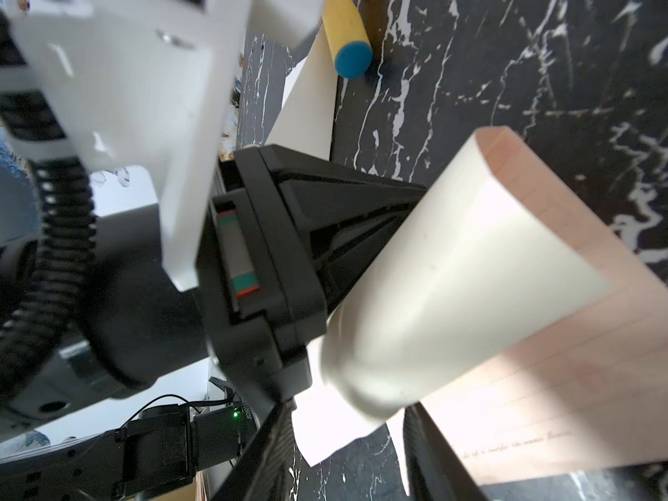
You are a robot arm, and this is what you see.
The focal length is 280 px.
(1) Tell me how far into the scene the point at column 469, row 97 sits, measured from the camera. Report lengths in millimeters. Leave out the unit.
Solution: 124
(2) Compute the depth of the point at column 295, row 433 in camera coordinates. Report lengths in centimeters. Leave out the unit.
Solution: 15
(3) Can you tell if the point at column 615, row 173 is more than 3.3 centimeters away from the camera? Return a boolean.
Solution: True
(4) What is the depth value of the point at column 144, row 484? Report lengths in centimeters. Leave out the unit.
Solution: 30
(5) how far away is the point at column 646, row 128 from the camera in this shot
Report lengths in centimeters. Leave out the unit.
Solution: 8
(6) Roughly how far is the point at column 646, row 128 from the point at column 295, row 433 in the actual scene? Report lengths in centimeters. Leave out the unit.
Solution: 18
